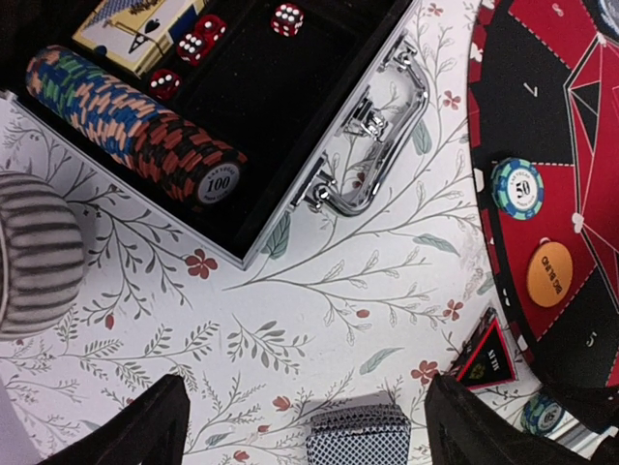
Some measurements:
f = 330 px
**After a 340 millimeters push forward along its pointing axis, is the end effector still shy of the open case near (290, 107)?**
No.

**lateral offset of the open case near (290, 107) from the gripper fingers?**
For the open case near (290, 107): 1.0 centimeters left.

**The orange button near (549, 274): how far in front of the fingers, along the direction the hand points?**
Roughly 10.1 centimeters.

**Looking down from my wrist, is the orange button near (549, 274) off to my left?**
No.

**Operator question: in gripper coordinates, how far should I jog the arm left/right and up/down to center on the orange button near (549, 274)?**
Move 17.8 centimeters right and 2.8 centimeters down.

